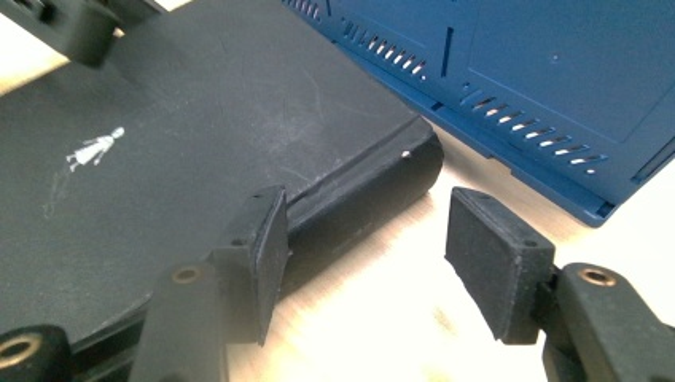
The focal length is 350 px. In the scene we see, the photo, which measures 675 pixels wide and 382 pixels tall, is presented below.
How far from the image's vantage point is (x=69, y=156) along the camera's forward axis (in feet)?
0.396

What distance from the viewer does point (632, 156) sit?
4.43 inches

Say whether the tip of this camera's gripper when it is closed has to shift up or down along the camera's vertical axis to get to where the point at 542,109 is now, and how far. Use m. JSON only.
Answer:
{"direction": "up", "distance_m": 0.039}

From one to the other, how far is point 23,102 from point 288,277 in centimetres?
14.0

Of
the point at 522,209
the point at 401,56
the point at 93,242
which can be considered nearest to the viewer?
the point at 93,242

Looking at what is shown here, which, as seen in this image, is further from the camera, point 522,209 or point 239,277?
point 522,209

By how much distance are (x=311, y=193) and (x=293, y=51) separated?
8.1 centimetres

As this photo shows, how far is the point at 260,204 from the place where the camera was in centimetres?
8.2

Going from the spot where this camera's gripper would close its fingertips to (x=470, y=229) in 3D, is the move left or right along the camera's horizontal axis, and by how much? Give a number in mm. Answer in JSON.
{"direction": "right", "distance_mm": 26}

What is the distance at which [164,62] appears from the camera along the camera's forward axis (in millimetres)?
157

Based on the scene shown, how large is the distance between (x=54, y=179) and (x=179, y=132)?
0.042 metres

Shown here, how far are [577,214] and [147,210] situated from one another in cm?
15.3

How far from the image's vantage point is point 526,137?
14.2 cm

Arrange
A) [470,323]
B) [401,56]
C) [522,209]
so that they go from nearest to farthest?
[470,323]
[522,209]
[401,56]

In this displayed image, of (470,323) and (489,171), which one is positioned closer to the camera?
(470,323)

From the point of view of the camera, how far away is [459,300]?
0.417 ft

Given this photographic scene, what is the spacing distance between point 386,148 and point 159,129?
0.279ft

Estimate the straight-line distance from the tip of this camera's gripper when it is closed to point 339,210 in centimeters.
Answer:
0.9

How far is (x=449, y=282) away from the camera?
0.131 m

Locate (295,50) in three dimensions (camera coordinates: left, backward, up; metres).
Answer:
(0.018, -0.153, 0.063)

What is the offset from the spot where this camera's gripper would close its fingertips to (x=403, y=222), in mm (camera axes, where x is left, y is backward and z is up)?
(-20, -34, -5)

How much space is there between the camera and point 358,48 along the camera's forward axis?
0.643 feet

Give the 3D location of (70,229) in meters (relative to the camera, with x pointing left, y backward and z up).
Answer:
(0.077, -0.099, -0.011)

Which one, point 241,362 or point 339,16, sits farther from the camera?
point 339,16

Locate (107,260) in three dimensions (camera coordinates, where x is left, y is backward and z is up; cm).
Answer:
(6.2, -9.3, -1.9)

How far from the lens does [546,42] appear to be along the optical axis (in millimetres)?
111

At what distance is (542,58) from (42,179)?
173 mm
